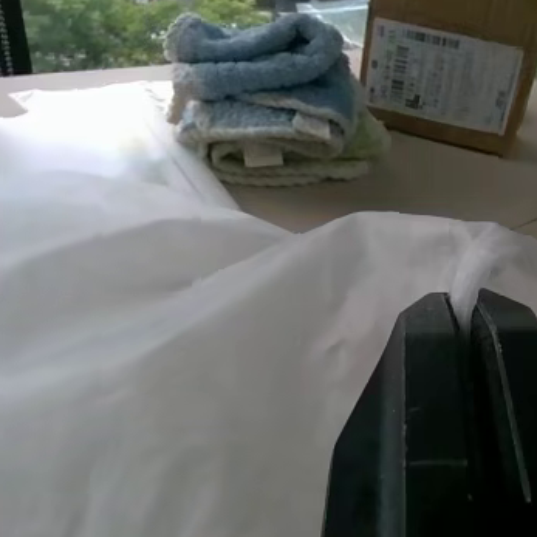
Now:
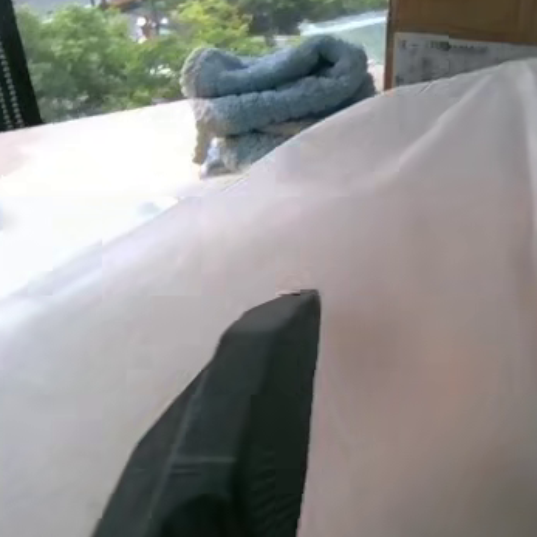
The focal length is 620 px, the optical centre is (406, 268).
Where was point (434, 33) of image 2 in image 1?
[411, 23]
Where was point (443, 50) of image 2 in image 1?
[418, 40]
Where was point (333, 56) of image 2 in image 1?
[309, 34]
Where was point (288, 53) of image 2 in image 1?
[269, 27]
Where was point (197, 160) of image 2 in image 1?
[172, 120]
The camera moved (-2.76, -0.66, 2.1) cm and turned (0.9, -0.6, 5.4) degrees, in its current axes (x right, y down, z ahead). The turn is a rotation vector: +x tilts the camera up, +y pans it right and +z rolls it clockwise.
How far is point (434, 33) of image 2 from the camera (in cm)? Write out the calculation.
In image 1: (411, 23)
Lens distortion: small
Without the rotation = (411, 23) rotated by (-0.9, 0.6, -5.4) degrees = (395, 34)
Shift in x = 395 − 434 = -39 px
Pixels from centre = 395 − 406 = -11 px
Depth = (focal length × move right − pixels from centre × move ahead) ÷ shift = (620 × (-2.76) − (-11) × 2.1) ÷ (-39) = (-1711.2 − (-23.1)) ÷ (-39) = -1688.1 ÷ (-39) = 43.3 cm
